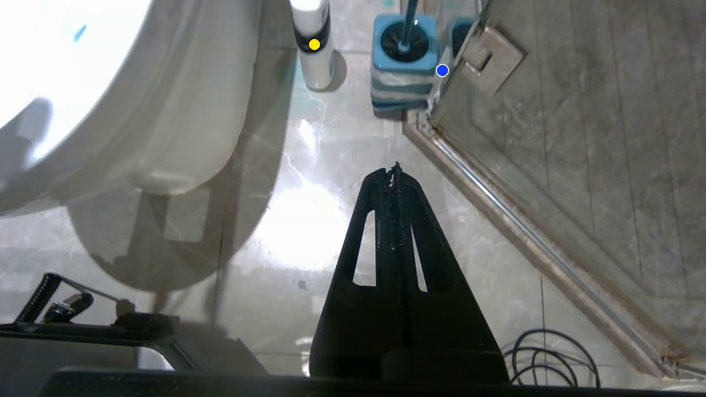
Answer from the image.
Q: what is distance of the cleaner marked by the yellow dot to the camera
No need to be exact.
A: 57 centimeters
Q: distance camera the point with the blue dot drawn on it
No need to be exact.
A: 52 centimeters
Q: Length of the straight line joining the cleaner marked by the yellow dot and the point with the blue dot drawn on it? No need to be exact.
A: 21 centimeters
